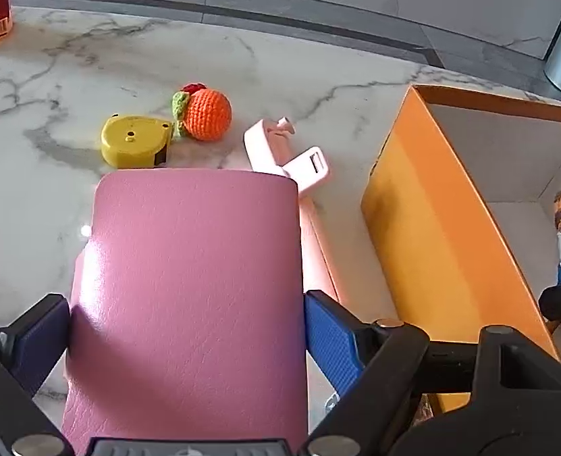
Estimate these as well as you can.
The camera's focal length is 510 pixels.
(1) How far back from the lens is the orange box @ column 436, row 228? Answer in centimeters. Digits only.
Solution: 29.7
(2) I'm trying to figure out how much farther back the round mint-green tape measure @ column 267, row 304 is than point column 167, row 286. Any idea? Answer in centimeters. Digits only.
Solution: No round mint-green tape measure in view.
